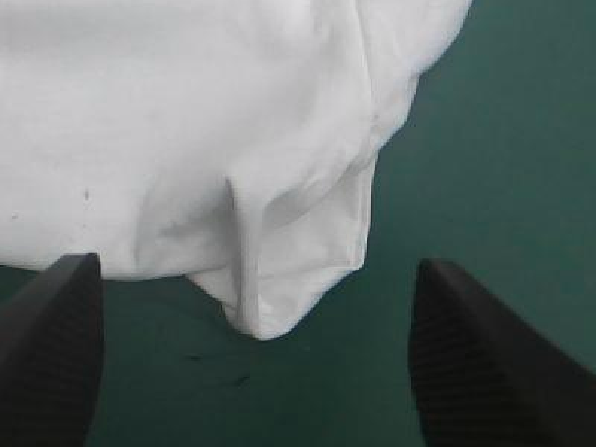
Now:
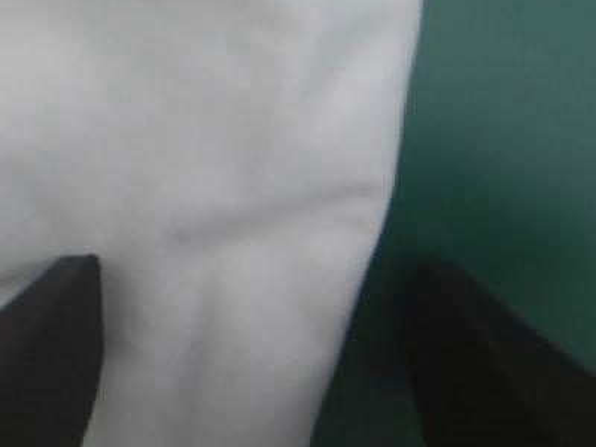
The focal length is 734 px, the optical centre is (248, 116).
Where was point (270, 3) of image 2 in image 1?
out of view
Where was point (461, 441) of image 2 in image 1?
on the gripper
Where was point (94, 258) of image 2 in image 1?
on the gripper
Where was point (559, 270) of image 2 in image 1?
out of view
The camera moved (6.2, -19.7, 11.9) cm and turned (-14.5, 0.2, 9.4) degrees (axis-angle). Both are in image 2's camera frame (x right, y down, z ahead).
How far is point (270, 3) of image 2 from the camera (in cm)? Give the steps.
Match in image 1: out of view, so can't triangulate
Estimated depth ≈ 12.1 cm
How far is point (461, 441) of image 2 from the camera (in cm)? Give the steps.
Match in image 1: it moves with the camera, so can't triangulate
Estimated depth ≈ 9.8 cm
